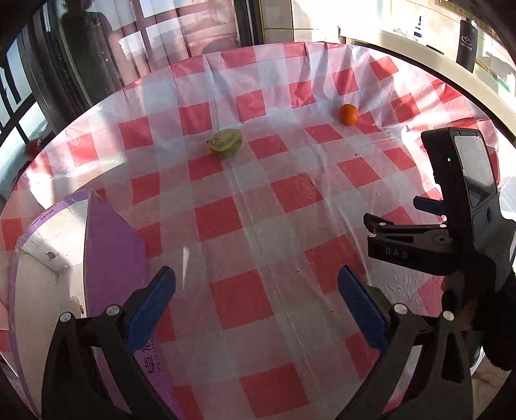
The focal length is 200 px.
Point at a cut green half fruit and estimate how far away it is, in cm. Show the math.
Location: (225, 142)
Edge pixels: (208, 147), (242, 139)
Apparent size = √((242 - 208)² + (147 - 139)²) = 35 px
True size ≈ 5.6 cm
Distance = focal length · true size / apparent size = 200 · 5.6 / 35 = 32.0 cm
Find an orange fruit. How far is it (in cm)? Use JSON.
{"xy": [348, 114], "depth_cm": 32.9}
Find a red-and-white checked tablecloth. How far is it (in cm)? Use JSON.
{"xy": [258, 200], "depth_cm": 27.0}
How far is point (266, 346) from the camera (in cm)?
16.8
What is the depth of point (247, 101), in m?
0.332
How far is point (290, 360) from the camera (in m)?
0.157
